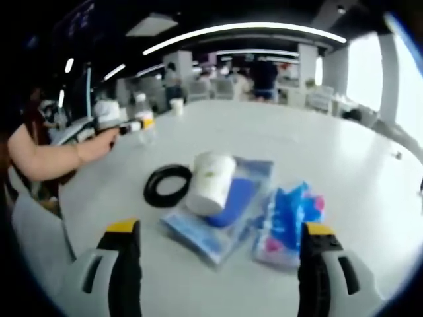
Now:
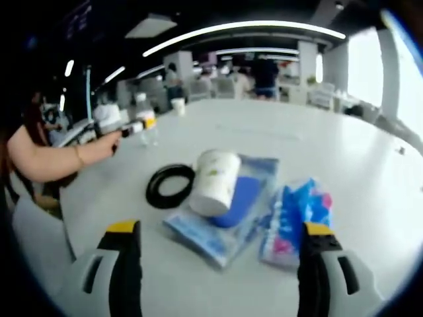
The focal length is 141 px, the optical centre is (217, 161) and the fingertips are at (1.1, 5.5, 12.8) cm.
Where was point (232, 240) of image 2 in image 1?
[226, 238]
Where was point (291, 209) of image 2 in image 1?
[283, 210]
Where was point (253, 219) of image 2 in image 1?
[246, 219]
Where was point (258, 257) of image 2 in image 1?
[251, 256]
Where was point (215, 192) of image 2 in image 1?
[210, 193]
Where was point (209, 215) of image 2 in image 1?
[205, 215]
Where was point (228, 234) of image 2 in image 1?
[222, 233]
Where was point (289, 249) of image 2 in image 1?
[281, 249]
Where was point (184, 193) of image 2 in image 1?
[181, 193]
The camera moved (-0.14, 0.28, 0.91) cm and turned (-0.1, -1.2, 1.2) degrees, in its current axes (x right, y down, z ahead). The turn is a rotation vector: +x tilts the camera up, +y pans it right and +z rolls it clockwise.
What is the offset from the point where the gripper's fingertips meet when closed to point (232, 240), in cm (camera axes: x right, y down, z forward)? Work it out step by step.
In image 1: (226, 238)
Lens distortion: too large to triangulate
Depth by eye ≈ 16.1 cm
Right of the camera ≈ 1.9 cm
Down from the camera ≈ 10.2 cm
Offset = (right, down, depth) - fingertips = (1.9, 10.2, 16.1) - (1.1, 5.5, 12.8) = (0.8, 4.7, 3.3) cm
Between the fingers? no
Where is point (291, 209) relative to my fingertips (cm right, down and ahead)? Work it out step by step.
In image 1: (283, 210)
Lens distortion: too large to triangulate
Depth by eye ≈ 18.4 cm
Right of the camera ≈ 11.2 cm
Down from the camera ≈ 7.3 cm
Offset = (right, down, depth) - fingertips = (11.2, 7.3, 18.4) - (1.1, 5.5, 12.8) = (10.1, 1.8, 5.6) cm
Between the fingers? no
